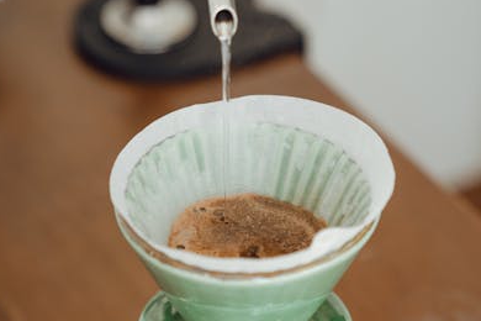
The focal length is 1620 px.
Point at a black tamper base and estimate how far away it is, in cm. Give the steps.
Location: (190, 50)
Edges: (74, 40), (296, 30)
Span in the image = √((296 − 74)² + (40 − 30)²) = 222 px
Physical span ≈ 14.0 cm
Depth = focal length × physical span / span in the image = 1620 × 14.0 / 222 = 102.2 cm
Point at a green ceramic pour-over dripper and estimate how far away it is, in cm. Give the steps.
Location: (258, 166)
Edges: (147, 267), (379, 138)
Span in the image = √((379 − 147)² + (267 − 138)²) = 265 px
Physical span ≈ 10.8 cm
Depth = focal length × physical span / span in the image = 1620 × 10.8 / 265 = 66.0 cm
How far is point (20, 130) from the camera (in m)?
0.983
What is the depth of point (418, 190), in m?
0.929
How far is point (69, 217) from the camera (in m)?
0.916
